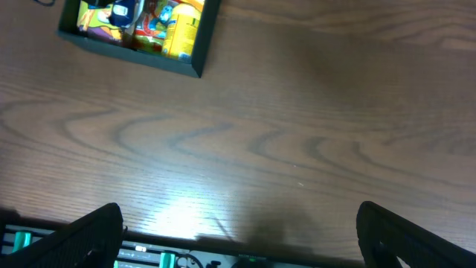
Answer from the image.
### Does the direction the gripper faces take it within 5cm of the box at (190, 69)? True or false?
false

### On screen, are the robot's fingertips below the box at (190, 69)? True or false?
true

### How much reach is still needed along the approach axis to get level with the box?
roughly 30.4cm

